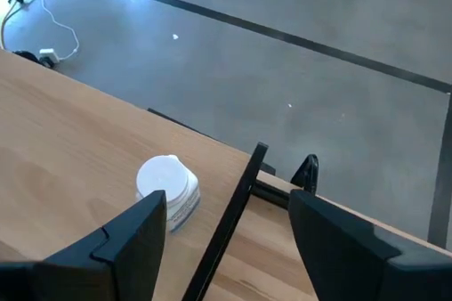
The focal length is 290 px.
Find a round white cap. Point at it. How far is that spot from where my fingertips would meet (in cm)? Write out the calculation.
Where the fingertips would meet: pixel (232, 202), depth ≈ 10.9 cm
Round white cap: pixel (162, 173), depth ≈ 22.3 cm
Forward = object depth − fingertip depth = 22.3 − 10.9 = 11.4 cm
Right of the fingertips ≈ -4.3 cm
Down from the fingertips ≈ -0.3 cm
Total distance = √(forward² + right² + down²) = √(11.4² + (-4.3)² + (-0.3)²) = 12.2 cm
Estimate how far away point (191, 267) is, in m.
0.27
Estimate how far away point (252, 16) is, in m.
1.87
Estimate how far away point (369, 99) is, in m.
1.58
